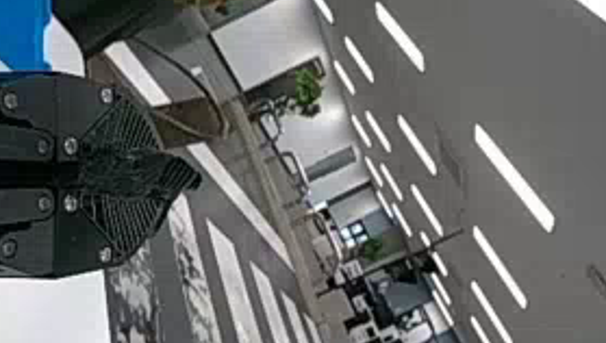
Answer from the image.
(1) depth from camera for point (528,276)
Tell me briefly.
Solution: The camera is 17.8 ft from point (528,276).
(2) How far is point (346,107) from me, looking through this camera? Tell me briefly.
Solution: Estimated at 26.3 ft.
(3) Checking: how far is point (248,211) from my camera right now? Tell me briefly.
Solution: Depth: 19.1 ft.
